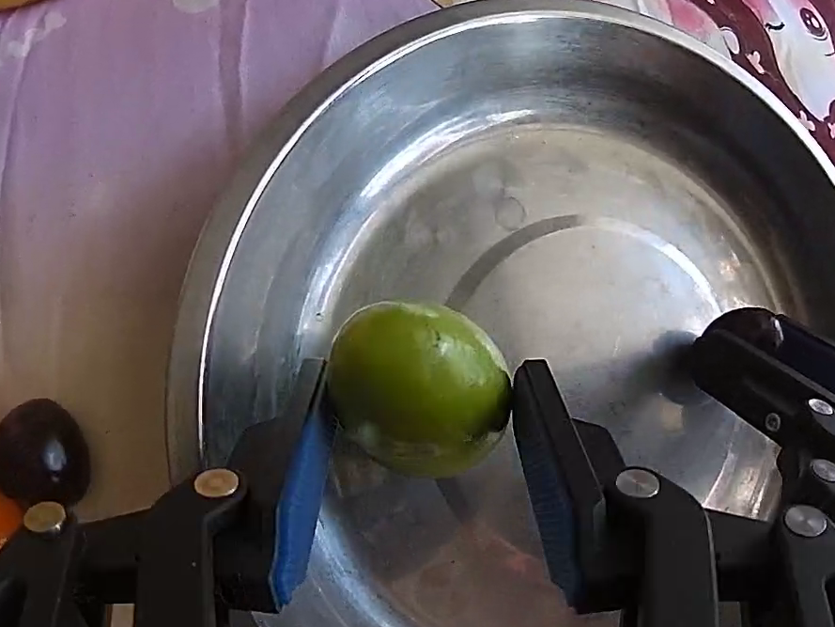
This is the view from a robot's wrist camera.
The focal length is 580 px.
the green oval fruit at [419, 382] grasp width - 0.036 metres
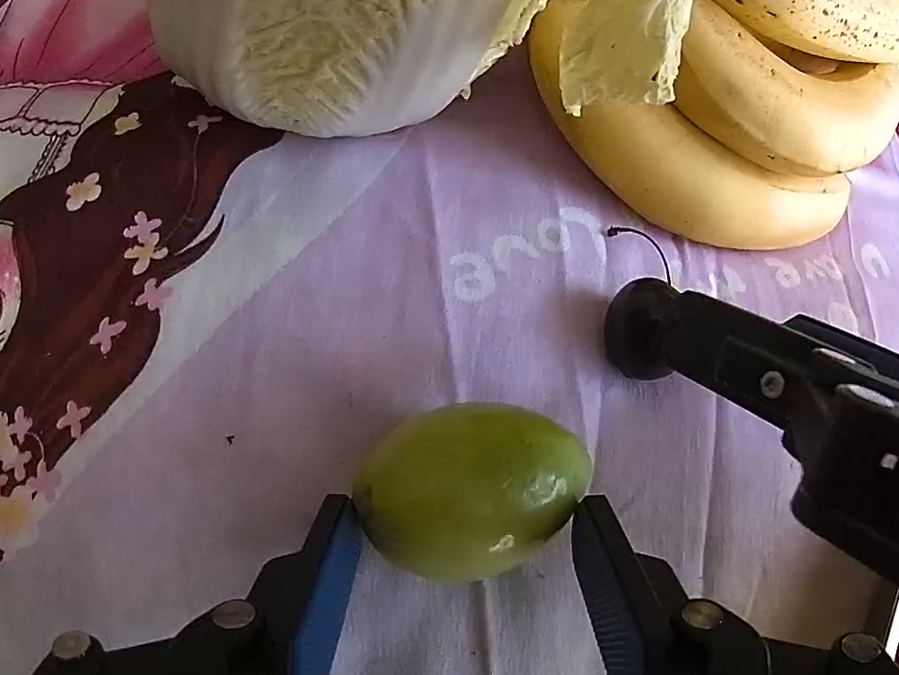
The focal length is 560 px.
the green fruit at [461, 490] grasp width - 0.036 metres
